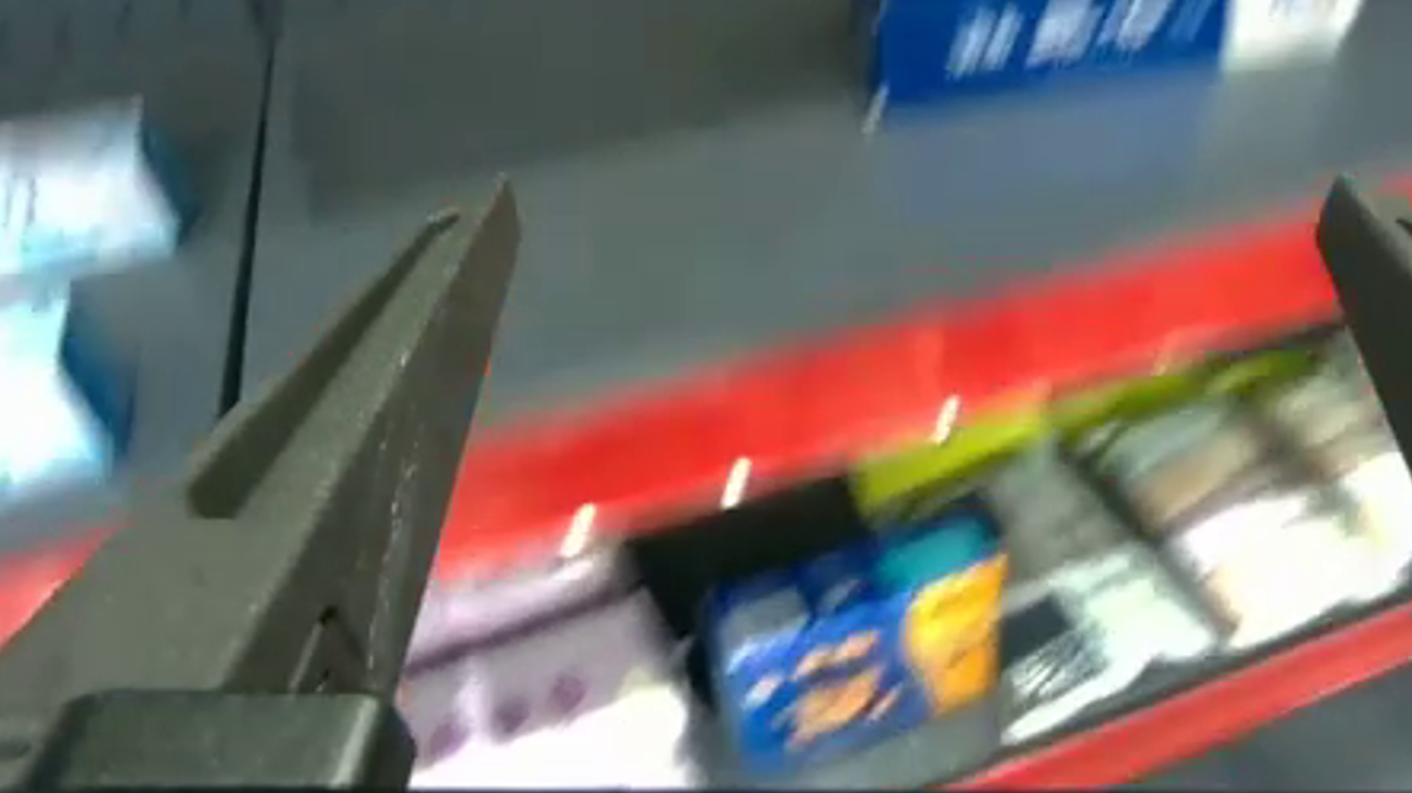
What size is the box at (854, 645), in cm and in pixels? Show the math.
True span ≈ 16.7 cm
Opposite edges: (717, 692), (998, 597)
Apparent span = √((998 − 717)² + (692 − 597)²) = 297 px
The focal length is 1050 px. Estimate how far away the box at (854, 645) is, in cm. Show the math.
Distance from the camera = focal length × true span ÷ apparent span = 1050 × 16.7 ÷ 297 = 59.0 cm
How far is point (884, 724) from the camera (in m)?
0.64
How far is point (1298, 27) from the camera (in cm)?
47.5
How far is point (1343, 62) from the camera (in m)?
0.47
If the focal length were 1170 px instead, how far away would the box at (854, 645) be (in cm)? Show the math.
Distance from the camera = focal length × true span ÷ apparent span = 1170 × 16.7 ÷ 297 = 65.8 cm
